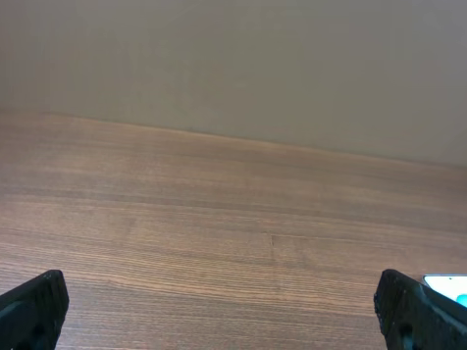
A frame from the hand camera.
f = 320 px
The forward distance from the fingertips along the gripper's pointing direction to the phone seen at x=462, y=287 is 18.3 cm.
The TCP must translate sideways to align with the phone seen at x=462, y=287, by 25.9 cm to the right.
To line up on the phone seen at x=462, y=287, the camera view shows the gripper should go down.
